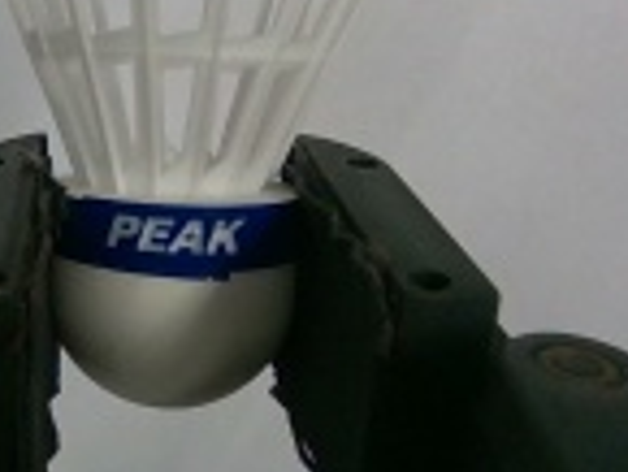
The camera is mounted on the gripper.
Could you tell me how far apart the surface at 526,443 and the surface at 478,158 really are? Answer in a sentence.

The distance is about 178 mm.

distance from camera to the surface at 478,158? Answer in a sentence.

It's about 241 mm away.

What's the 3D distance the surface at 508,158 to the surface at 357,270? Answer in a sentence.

I get 172 mm.

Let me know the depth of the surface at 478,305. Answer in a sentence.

It's 73 mm away.

